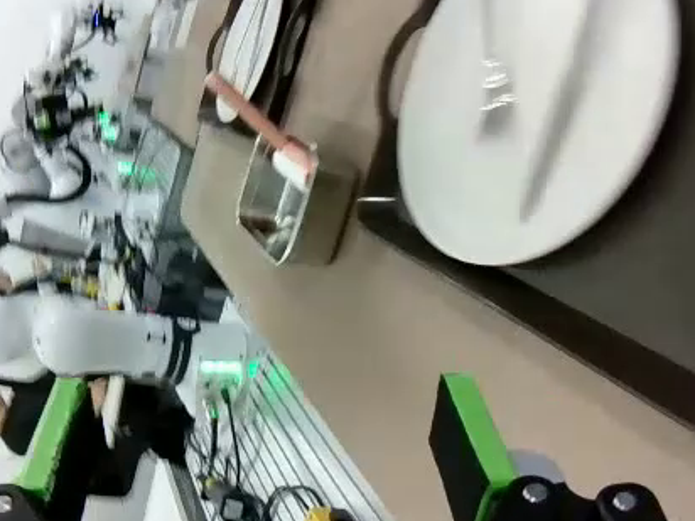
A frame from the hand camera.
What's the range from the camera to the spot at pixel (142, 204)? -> 209.0 cm
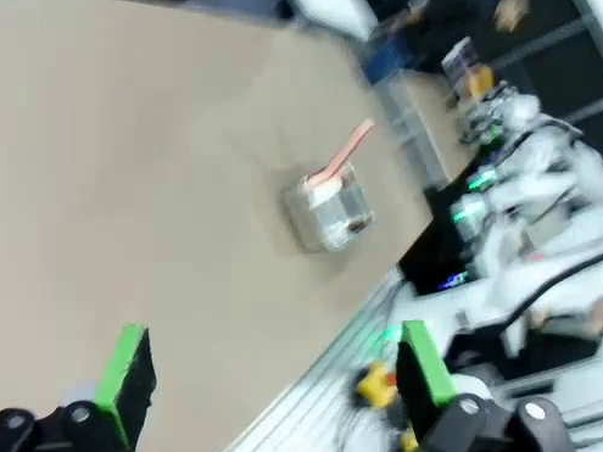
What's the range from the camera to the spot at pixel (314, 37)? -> 106.8 cm
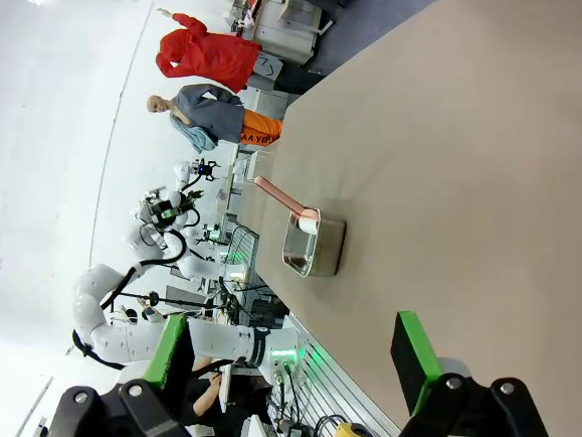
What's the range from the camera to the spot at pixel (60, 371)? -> 355.5 cm
